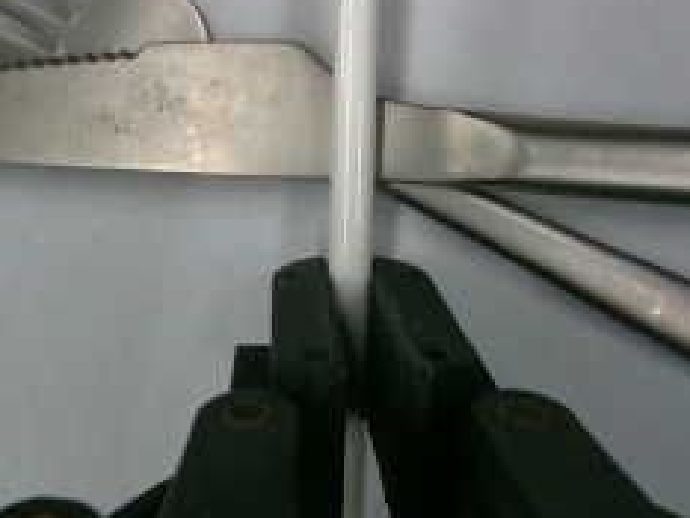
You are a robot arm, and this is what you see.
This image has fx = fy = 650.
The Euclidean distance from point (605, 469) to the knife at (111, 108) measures 8.6 centimetres.
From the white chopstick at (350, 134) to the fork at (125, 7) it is 4.4 centimetres.
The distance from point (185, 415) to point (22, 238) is 4.4 centimetres.
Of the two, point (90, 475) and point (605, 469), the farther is point (90, 475).
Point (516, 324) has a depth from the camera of 11.0 centimetres.
